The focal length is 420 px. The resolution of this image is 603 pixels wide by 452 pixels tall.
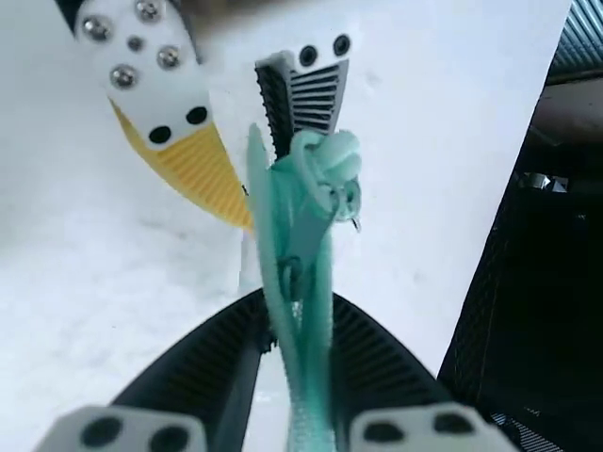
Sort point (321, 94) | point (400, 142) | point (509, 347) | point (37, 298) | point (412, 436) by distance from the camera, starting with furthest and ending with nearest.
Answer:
point (509, 347)
point (400, 142)
point (37, 298)
point (321, 94)
point (412, 436)

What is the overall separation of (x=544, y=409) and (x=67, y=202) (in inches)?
25.94

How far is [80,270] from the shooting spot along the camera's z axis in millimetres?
298

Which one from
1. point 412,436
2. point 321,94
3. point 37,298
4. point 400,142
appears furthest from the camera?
point 400,142

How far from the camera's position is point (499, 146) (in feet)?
1.73

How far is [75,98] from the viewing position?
27.0cm

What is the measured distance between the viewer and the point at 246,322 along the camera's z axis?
0.368 feet

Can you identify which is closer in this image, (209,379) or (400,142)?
(209,379)

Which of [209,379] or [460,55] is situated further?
[460,55]

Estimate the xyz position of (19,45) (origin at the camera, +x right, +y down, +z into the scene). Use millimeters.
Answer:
(-169, -105, 245)

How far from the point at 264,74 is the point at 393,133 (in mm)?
303

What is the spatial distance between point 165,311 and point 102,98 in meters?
0.17

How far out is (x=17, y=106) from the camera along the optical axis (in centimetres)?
25.3

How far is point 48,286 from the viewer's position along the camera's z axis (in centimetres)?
28.9

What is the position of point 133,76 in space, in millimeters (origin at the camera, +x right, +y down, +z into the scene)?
(-43, -36, 103)

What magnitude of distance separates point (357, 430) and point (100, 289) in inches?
11.14

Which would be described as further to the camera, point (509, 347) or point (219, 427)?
point (509, 347)

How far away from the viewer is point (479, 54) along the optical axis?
468 millimetres

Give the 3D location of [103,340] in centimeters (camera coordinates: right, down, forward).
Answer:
(-15.6, 8.6, 32.2)

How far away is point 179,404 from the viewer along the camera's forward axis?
84 millimetres

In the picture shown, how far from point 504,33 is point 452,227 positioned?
0.23 m

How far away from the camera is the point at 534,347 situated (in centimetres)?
64.1

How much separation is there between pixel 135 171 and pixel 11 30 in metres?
0.11
